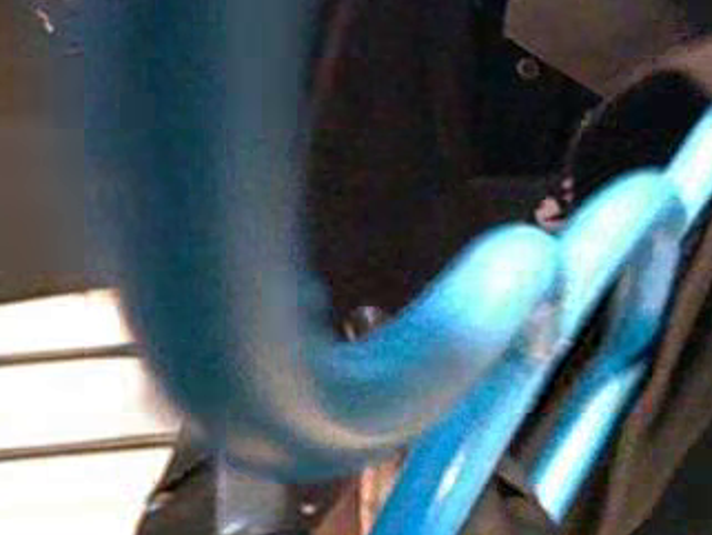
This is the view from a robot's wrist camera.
Range to the spot at (240,109)? (Unit: inches)
Answer:
2.8 inches
What's the as-the-crow-flies distance from the spot at (69,411) to the spot at (240,109)? (Unit: inches)
Answer:
36.8 inches
Where along the depth axis is the spot at (249,325), counting from the camera? (Unit: inches)
Answer:
2.7 inches
Range to the spot at (165,172)? (Unit: inches)
Answer:
2.7 inches
what's the real distance the spot at (214,192) to the spot at (249,325)
(Unit: inches)
Answer:
0.4 inches
